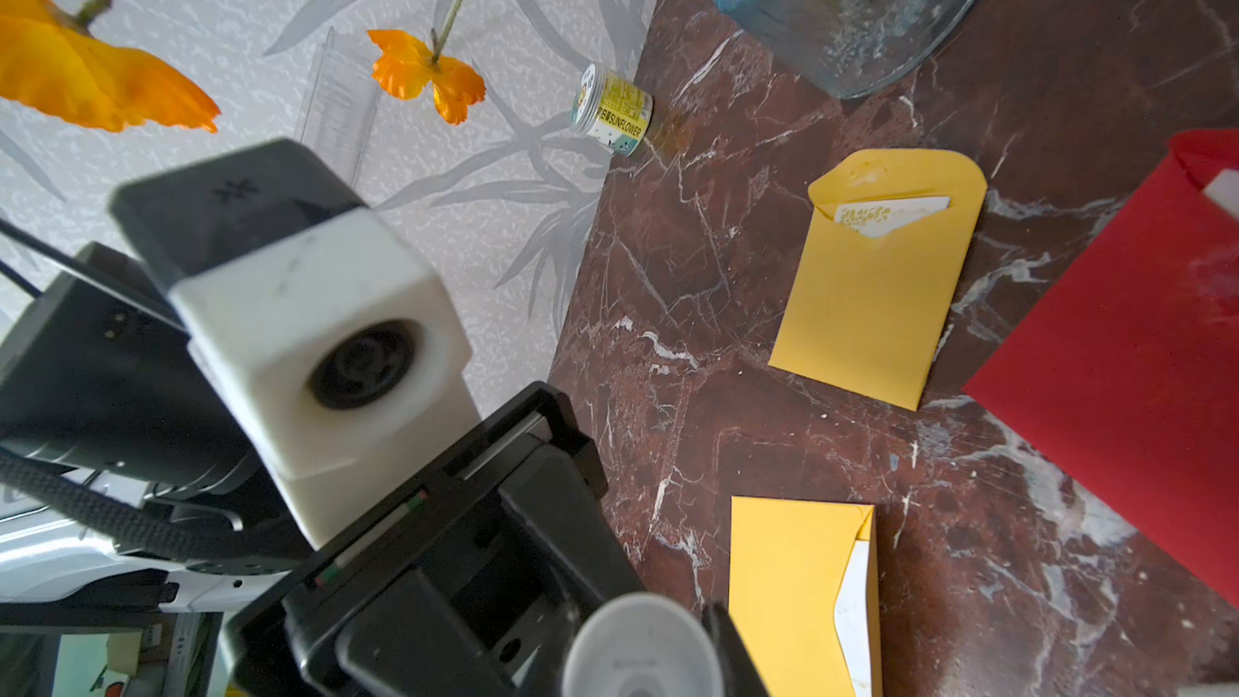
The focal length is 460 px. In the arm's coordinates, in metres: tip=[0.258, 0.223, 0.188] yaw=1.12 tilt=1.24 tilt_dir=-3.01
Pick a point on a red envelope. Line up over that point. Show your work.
Red envelope: at (1144, 377)
Spot straight below the gripper: (1036, 615)
Gap right in the image ~ 0.059 m
Gap up in the image ~ 0.074 m
Image right, in the arm's axes = (cos(yaw), sin(yaw)) = (cos(1.12), sin(1.12)) = (0.436, 0.900)
Image up, in the arm's axes = (-sin(yaw), cos(yaw)) = (-0.900, 0.436)
Move = gap right * image right + gap up * image up = 0.059 * (0.436, 0.900) + 0.074 * (-0.900, 0.436) = (-0.041, 0.085) m
Target = tip + move = (0.258, 0.223) + (-0.041, 0.085) = (0.217, 0.308) m
Distance to move = sqrt((-0.041)**2 + 0.085**2) = 0.094 m
Lined up before moving (within 0.02 m)? 0.094 >= 0.02, so no
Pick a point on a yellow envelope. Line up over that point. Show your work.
Yellow envelope: at (872, 286)
Spot straight below the gripper: (1036, 615)
Gap right in the image ~ -0.029 m
Gap up in the image ~ 0.161 m
Image right, in the arm's axes = (cos(yaw), sin(yaw)) = (cos(1.12), sin(1.12)) = (0.436, 0.900)
Image up, in the arm's axes = (-sin(yaw), cos(yaw)) = (-0.900, 0.436)
Move = gap right * image right + gap up * image up = -0.029 * (0.436, 0.900) + 0.161 * (-0.900, 0.436) = (-0.158, 0.044) m
Target = tip + move = (0.258, 0.223) + (-0.158, 0.044) = (0.100, 0.267) m
Distance to move = sqrt((-0.158)**2 + 0.044**2) = 0.164 m
Lined up before moving (within 0.02 m)? 0.164 >= 0.02, so no
